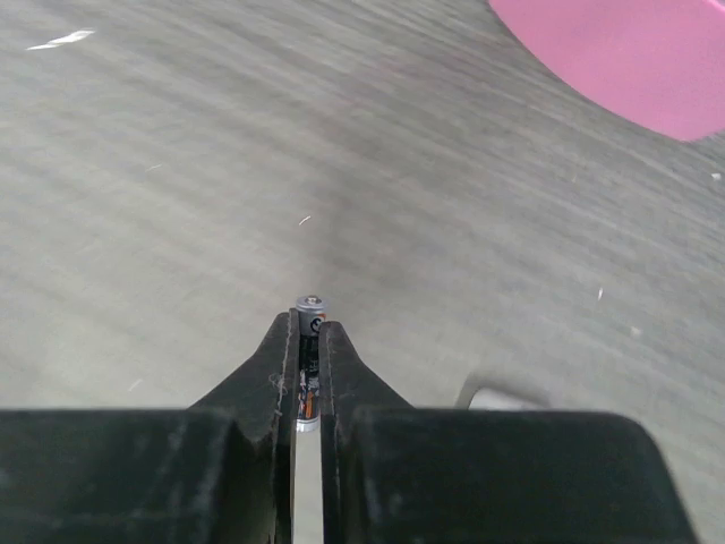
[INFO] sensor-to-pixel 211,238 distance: 0.198 meters
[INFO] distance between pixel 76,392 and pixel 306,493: 0.114 meters
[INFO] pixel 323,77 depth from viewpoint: 0.186 meters
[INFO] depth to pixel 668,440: 0.212 meters
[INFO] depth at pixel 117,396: 0.212 meters
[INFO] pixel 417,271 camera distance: 0.200 meters
